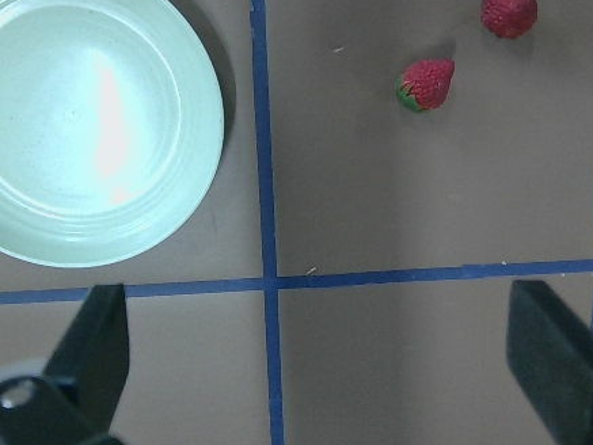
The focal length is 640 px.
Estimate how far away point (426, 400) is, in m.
0.490
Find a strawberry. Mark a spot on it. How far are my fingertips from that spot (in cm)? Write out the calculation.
Where the fingertips would meet: pixel (317, 295), depth: about 15.9 cm
Strawberry: pixel (425, 83), depth: about 39.2 cm
Ahead = object depth - fingertip depth = 39.2 - 15.9 = 23.3 cm
Right of the fingertips: about 8.4 cm
Down from the fingertips: about -7.5 cm
Distance = sqrt(ahead^2 + right^2 + down^2) = sqrt(23.3^2 + 8.4^2 + (-7.5)^2) = 25.9 cm
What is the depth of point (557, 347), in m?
0.119
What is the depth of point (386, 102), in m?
0.424
